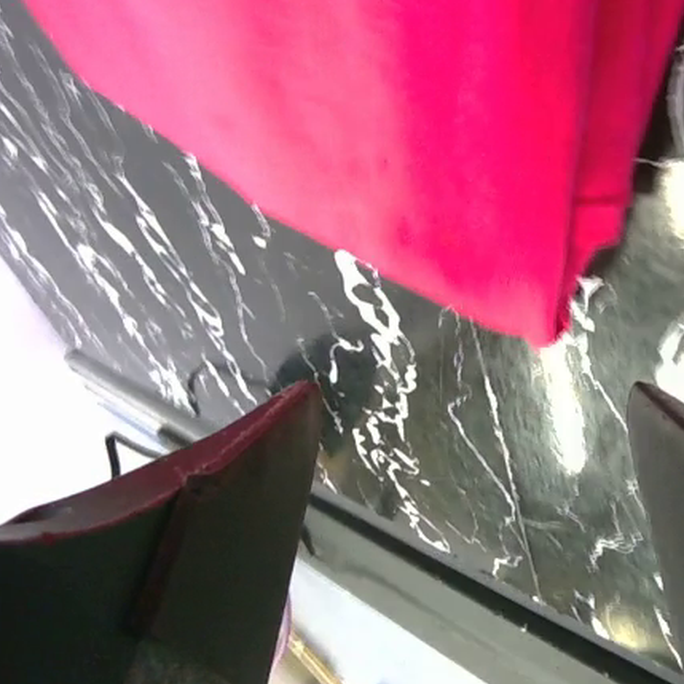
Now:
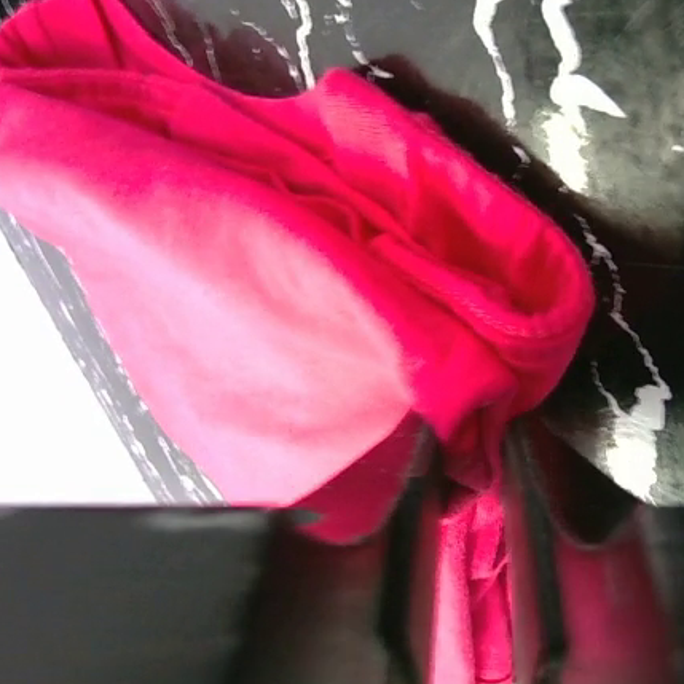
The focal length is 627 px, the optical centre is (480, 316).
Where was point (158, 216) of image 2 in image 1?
out of view
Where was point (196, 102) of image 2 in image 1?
out of view
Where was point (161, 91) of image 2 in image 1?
out of view
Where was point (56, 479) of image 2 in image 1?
out of view
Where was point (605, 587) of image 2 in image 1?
on the gripper
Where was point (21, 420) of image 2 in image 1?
out of view
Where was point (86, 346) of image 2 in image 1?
out of view
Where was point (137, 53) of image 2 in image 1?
out of view
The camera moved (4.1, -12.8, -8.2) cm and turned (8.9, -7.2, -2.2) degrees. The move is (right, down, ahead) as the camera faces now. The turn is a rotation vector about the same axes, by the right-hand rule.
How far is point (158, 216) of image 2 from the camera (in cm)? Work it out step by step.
Same point in image 1: out of view, so can't triangulate
Estimated depth ≈ 16.5 cm
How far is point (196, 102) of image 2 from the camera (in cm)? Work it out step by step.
Same point in image 1: out of view, so can't triangulate
Estimated depth ≈ 18.0 cm
